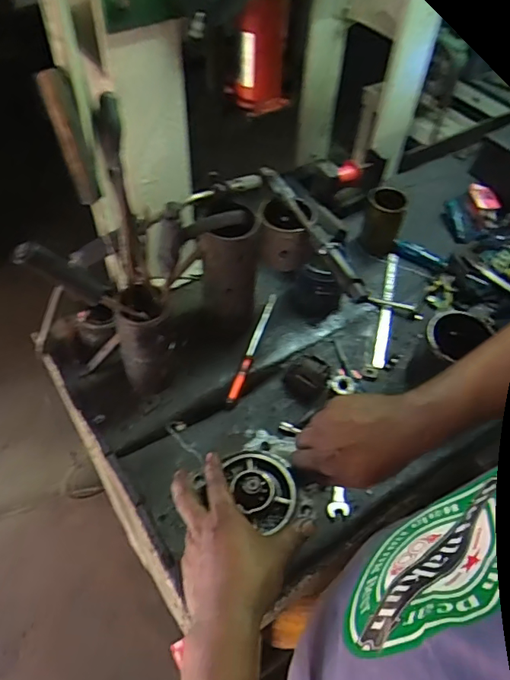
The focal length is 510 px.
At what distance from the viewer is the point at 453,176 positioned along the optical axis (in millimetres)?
1268

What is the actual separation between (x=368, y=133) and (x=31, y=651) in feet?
6.22

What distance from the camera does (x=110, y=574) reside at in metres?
1.43

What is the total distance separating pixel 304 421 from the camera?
2.678 feet

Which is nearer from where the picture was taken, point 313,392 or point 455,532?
point 455,532

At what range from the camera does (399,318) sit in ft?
3.07

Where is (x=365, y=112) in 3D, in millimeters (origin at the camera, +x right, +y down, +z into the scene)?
(369, -756, 1692)

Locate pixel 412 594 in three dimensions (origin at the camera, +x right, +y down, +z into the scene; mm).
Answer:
(99, 160, 319)

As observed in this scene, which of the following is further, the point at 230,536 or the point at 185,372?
the point at 185,372

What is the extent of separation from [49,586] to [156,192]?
3.706 feet

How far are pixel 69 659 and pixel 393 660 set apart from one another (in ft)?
4.50

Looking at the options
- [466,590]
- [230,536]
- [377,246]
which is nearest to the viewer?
[466,590]

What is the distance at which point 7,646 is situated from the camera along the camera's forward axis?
4.423 feet

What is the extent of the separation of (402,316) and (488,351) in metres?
0.42

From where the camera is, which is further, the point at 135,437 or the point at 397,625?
the point at 135,437

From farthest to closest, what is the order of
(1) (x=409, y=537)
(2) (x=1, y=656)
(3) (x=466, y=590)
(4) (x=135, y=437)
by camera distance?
1. (2) (x=1, y=656)
2. (4) (x=135, y=437)
3. (1) (x=409, y=537)
4. (3) (x=466, y=590)

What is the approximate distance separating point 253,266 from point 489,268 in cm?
47.9

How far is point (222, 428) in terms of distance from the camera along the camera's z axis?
81.8 cm

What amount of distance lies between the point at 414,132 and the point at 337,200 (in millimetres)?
560

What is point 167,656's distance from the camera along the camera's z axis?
4.343ft

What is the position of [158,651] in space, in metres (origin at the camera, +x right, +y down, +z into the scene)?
(-0.253, 0.818, 1.335)

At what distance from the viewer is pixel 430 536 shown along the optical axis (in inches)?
15.04

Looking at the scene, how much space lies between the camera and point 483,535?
12.87 inches
